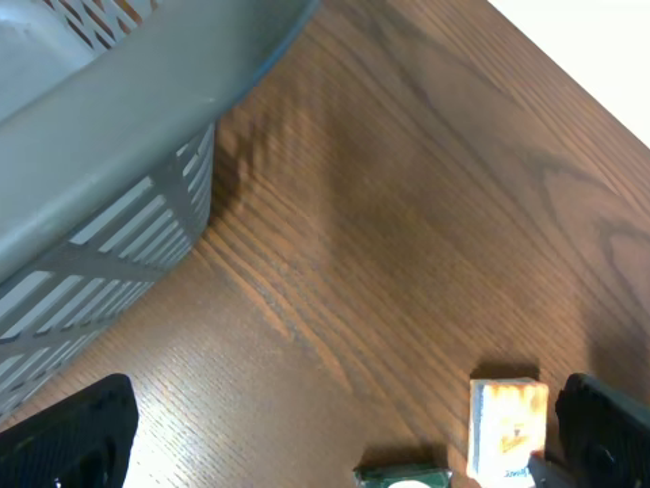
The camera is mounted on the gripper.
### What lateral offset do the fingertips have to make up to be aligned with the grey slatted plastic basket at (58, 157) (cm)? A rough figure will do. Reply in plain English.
To line the gripper up with the grey slatted plastic basket at (58, 157), it needs to move 5 cm to the left.

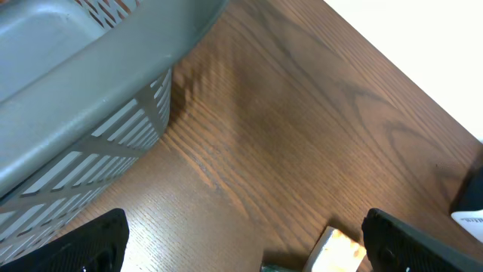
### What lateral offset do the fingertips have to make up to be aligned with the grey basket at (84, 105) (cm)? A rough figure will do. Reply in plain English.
To line the gripper up with the grey basket at (84, 105), it needs to move 5 cm to the left.

